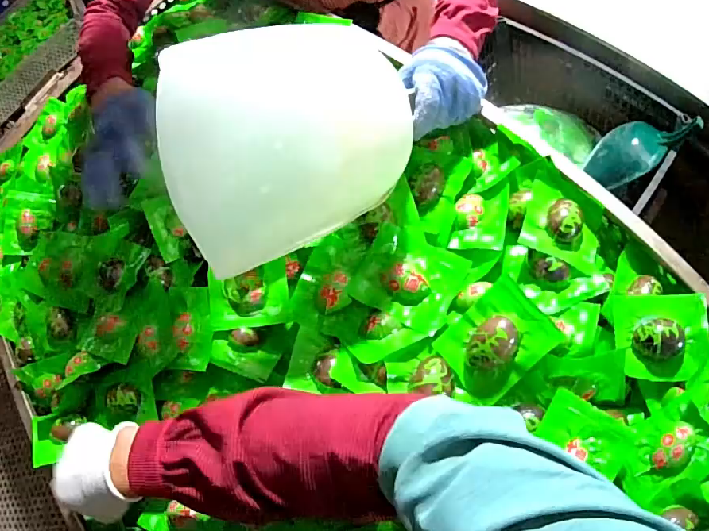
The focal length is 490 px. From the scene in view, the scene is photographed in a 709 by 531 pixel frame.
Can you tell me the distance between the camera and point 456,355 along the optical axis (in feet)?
1.386

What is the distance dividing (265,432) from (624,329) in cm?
31.8

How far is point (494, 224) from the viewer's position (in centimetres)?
44.9

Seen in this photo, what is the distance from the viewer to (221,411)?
29.9 cm

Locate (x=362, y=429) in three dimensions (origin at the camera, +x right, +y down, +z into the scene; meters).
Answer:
(0.005, 0.098, 0.281)

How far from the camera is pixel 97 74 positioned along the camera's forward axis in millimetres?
502

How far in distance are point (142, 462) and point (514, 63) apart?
100.9 cm

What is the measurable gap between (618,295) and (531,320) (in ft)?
0.303

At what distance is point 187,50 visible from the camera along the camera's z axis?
0.295 metres

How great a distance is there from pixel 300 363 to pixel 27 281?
16.70 inches

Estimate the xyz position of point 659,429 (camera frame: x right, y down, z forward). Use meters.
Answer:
(0.268, 0.133, 0.345)

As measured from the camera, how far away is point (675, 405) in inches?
13.64

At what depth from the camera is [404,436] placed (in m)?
0.265

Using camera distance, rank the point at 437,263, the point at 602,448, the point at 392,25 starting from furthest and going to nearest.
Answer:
the point at 392,25 → the point at 437,263 → the point at 602,448

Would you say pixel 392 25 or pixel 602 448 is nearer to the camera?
pixel 602 448

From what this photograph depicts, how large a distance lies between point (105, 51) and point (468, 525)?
24.51 inches

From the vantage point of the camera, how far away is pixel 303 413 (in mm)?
296

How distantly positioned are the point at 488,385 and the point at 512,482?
194mm

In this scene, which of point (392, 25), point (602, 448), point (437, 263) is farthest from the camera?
point (392, 25)

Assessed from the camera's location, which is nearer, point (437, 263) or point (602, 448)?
point (602, 448)

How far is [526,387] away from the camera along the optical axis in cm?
39.0

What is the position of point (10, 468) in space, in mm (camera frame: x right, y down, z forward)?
(-885, 509, 948)
